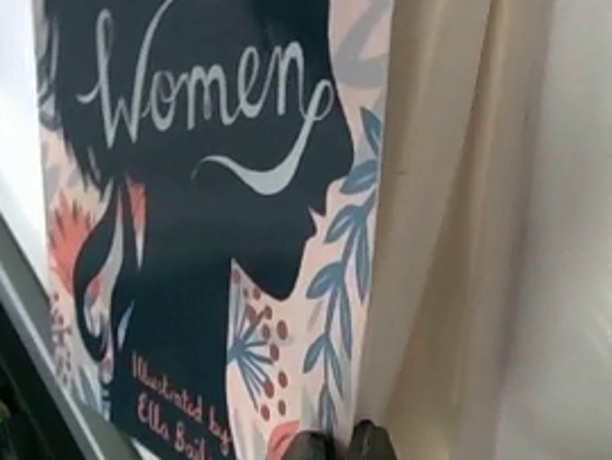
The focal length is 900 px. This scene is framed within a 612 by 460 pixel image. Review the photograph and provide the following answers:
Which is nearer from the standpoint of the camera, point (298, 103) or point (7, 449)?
point (298, 103)

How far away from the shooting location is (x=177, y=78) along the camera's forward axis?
6.58 inches

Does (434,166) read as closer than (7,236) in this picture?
Yes

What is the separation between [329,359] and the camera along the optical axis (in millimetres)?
139

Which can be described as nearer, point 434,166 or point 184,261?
point 434,166

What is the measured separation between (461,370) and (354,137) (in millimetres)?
47

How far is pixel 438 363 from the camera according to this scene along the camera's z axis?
0.495 ft

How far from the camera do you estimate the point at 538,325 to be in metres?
0.151

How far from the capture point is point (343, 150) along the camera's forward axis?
13.3 cm

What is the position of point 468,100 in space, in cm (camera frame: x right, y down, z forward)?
(2.4, -1.9, 13.5)

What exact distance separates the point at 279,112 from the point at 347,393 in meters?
0.045

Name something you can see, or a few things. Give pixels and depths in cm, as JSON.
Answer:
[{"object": "book", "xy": [214, 80], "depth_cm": 15.8}]

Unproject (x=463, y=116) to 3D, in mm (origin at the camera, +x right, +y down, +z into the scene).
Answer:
(24, -17, 135)

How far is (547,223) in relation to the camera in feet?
0.482

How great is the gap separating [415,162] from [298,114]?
2.1cm

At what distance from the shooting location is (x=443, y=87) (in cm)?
13.1

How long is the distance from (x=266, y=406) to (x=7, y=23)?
179mm

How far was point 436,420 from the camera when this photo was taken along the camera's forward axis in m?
0.153
